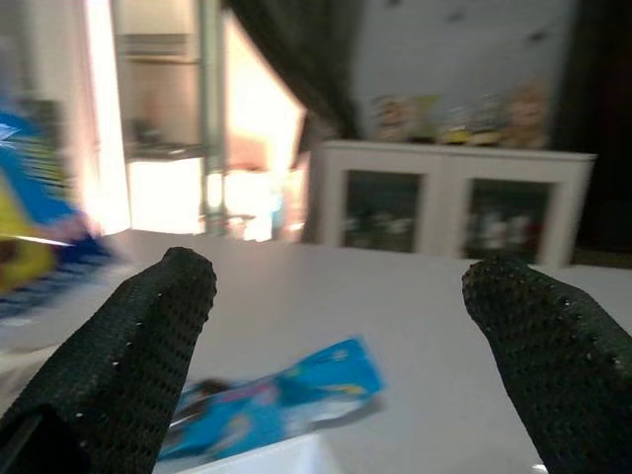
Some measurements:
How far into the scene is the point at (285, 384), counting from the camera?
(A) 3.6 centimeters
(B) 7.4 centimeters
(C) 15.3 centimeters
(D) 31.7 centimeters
D

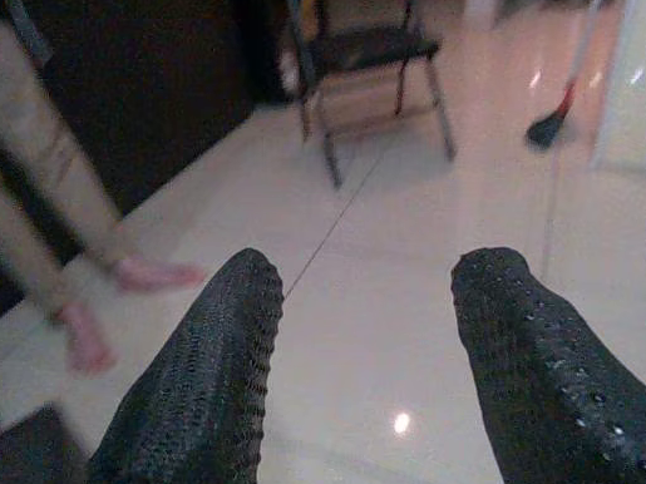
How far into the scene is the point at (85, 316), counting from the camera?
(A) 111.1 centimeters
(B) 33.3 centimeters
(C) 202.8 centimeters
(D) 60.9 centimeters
A

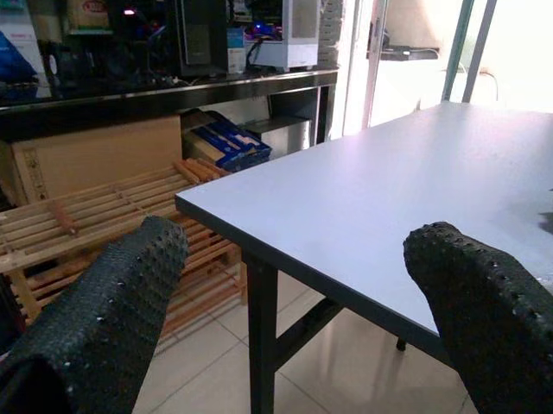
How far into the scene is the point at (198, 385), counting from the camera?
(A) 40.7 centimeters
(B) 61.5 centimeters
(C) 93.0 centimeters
C

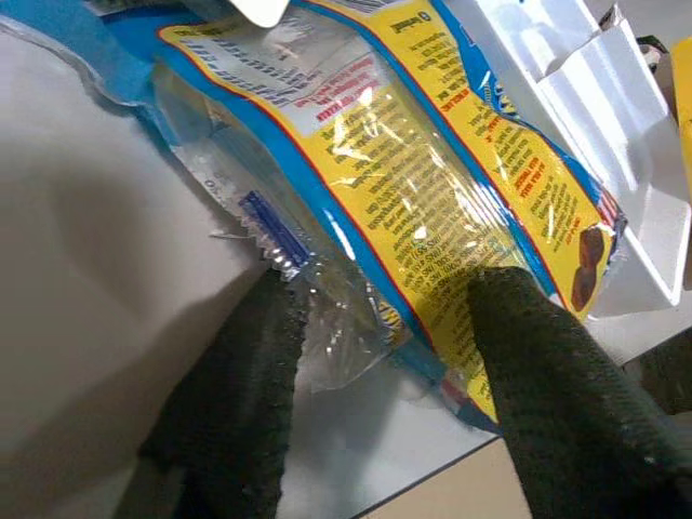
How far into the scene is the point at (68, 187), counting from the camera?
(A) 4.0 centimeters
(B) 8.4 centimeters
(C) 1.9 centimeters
B

